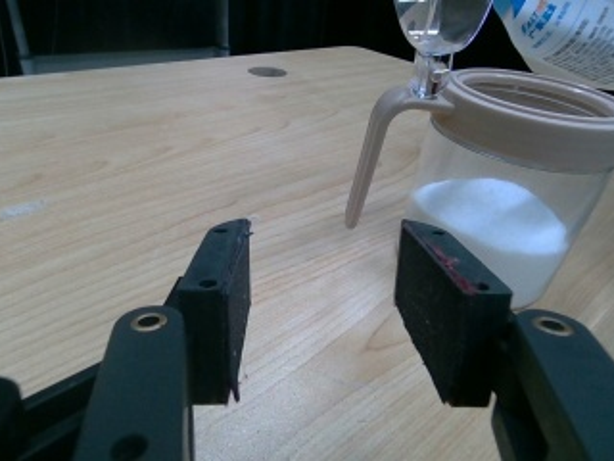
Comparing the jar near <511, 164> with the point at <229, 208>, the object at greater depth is the point at <229, 208>.
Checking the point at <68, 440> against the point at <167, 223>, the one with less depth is the point at <68, 440>.
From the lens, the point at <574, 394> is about 5.4 cm away.
